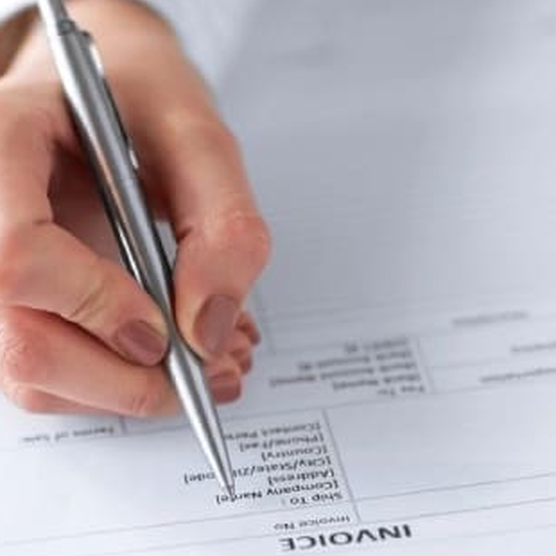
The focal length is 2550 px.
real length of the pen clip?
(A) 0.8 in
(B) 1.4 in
B

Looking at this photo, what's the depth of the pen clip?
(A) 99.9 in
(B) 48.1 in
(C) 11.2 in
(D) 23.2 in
D

